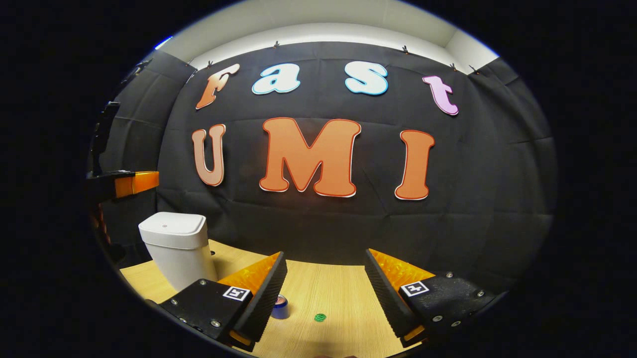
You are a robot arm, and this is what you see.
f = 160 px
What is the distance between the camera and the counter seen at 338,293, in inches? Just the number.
16.3
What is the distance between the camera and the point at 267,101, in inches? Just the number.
22.5
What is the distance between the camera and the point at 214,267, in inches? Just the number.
14.5
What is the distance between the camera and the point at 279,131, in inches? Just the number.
21.7
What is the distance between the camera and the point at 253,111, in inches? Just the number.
22.8
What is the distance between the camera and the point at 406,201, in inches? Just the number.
20.4
